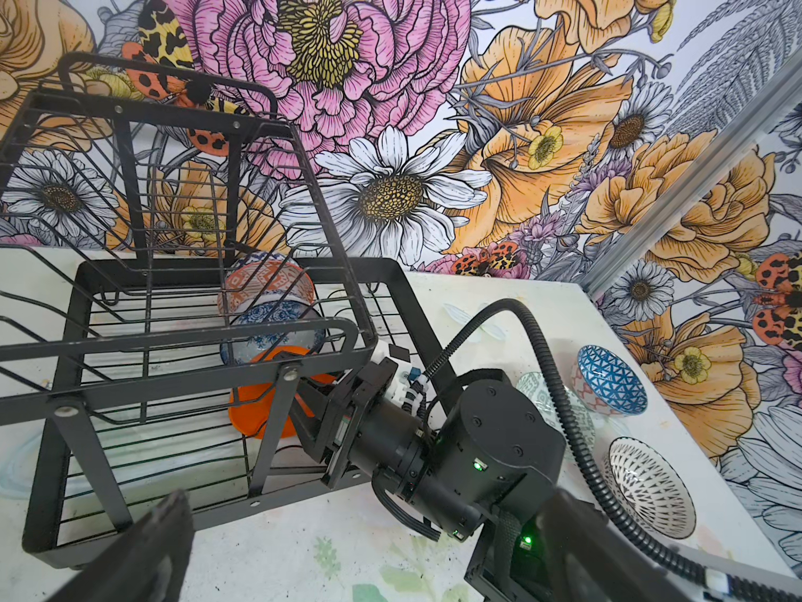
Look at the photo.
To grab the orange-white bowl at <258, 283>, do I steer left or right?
left
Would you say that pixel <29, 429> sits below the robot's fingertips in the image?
no
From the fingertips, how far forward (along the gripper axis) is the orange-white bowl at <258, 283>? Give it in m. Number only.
0.310
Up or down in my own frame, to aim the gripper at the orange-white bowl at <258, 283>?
down
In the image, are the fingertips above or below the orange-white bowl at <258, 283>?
below
